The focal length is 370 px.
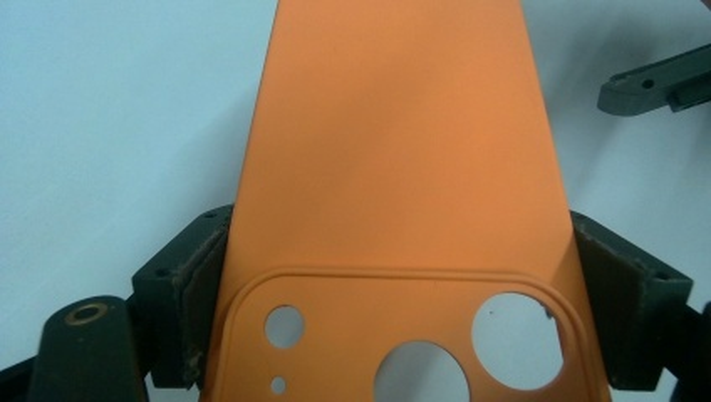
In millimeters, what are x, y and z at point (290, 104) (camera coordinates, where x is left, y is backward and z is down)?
(15, -86, -23)

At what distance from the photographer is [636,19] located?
0.224m

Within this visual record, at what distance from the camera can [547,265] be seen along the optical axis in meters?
0.070

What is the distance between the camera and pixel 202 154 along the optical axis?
0.172 m

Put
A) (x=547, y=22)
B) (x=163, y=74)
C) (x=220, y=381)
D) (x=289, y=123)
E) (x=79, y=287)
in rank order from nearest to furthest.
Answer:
(x=220, y=381), (x=289, y=123), (x=79, y=287), (x=163, y=74), (x=547, y=22)

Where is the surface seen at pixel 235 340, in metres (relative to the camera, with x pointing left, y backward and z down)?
(0.022, -0.066, 0.025)

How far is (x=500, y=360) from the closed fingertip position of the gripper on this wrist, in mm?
79

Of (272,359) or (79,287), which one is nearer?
(272,359)

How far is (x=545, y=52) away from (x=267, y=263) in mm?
213

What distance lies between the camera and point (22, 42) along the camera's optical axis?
19.4cm

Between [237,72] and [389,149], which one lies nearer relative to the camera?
[389,149]

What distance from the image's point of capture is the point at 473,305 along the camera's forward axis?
0.067 meters

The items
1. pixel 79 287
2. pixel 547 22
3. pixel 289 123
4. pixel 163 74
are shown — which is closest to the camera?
pixel 289 123

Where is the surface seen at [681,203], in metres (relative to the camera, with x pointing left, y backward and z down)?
(-0.158, -0.175, 0.001)

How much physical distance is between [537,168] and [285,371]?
6.5 centimetres

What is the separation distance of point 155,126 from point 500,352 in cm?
18.6

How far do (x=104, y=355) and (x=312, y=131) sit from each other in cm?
5.6

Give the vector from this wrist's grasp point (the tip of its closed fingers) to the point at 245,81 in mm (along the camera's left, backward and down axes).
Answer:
(67, -78, -71)

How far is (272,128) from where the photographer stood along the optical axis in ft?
0.275

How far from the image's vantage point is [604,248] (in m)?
0.068

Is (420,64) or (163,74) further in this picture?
(163,74)

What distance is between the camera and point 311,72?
0.292ft

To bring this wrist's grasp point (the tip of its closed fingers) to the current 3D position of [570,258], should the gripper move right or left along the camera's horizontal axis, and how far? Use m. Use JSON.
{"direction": "right", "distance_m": 0.033}

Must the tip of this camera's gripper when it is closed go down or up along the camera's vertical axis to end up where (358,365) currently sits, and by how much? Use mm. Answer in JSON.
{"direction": "down", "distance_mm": 22}

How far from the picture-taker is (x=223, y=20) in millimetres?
208

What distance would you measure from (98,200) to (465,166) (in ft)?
0.528
